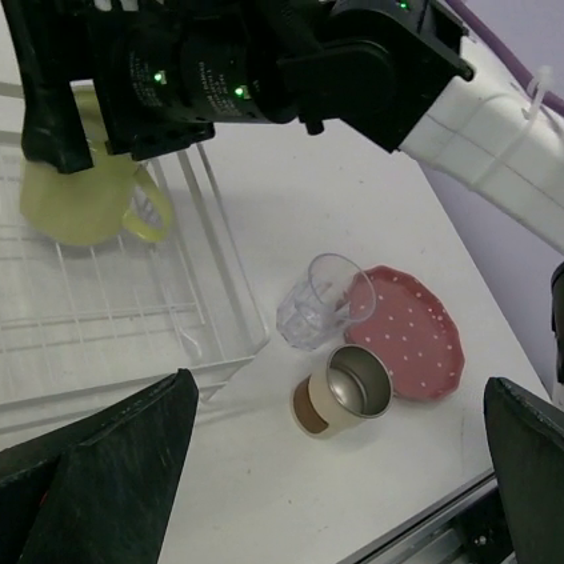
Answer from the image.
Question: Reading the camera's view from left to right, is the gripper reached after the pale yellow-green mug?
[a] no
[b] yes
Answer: b

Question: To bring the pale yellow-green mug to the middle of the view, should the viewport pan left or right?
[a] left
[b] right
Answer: a

